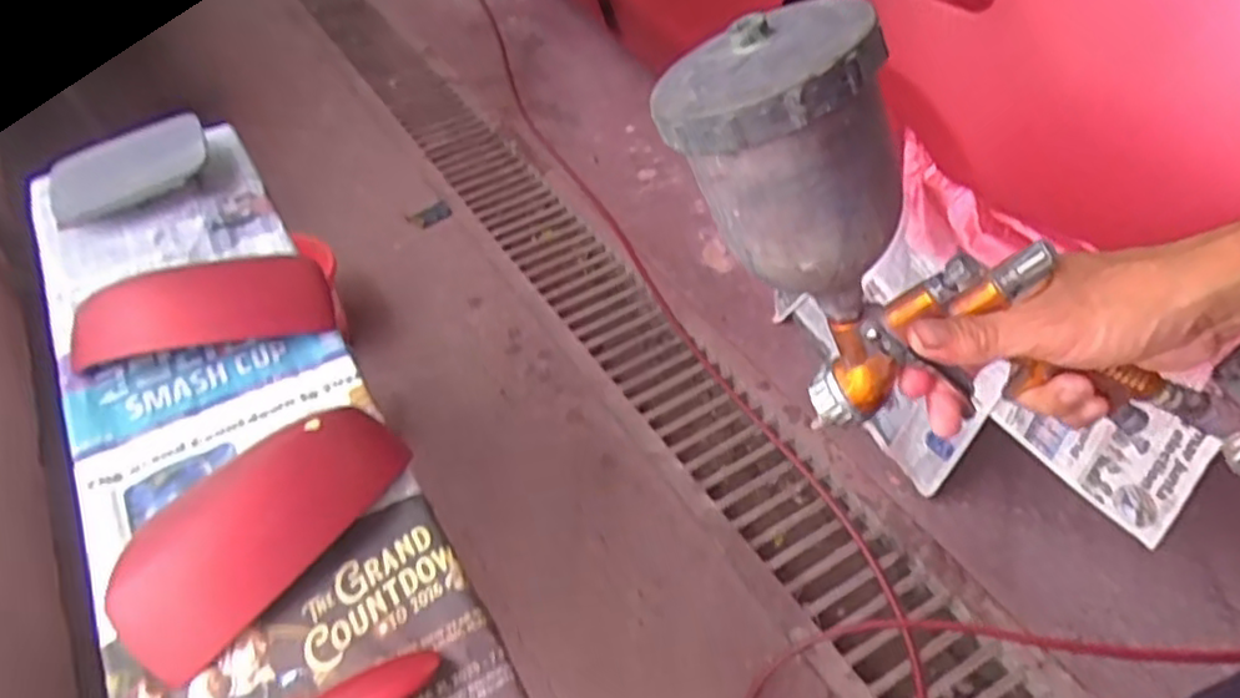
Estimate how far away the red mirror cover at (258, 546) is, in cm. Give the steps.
Edge pixels: (123, 647), (363, 411)
Real size ≈ 26.5 cm
Size in the image = √((363 − 123)² + (647 − 411)²) = 337 px
Focal length ≈ 800 px
Depth = focal length × real size / size in the image = 800 × 26.5 / 337 = 62.9 cm
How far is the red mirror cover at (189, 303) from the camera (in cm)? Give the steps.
Edge pixels: (73, 322), (334, 278)
Real size ≈ 27.2 cm
Size in the image = √((334 − 73)² + (322 − 278)²) = 265 px
Depth = focal length × real size / size in the image = 800 × 27.2 / 265 = 82.1 cm
